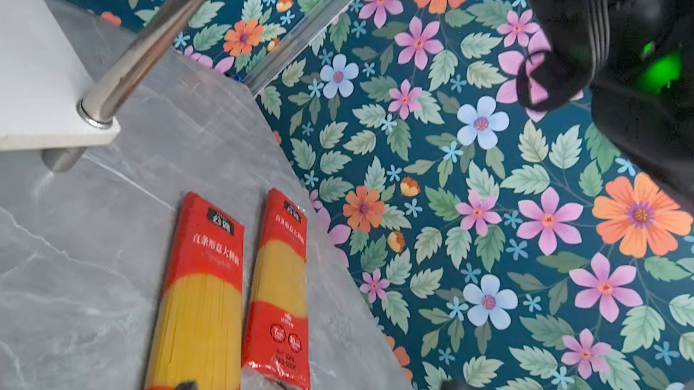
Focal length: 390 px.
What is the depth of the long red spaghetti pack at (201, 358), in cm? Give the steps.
Physical span ≈ 7.9 cm
Edge pixels: (150, 358), (239, 359)
Span in pixels = √((239 - 150)² + (359 - 358)²) = 89 px
Distance from the camera = focal length × physical span / span in pixels = 390 × 7.9 / 89 = 34.6 cm
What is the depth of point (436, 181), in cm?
73.9
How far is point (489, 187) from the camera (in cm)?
69.7
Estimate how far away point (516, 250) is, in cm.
67.4
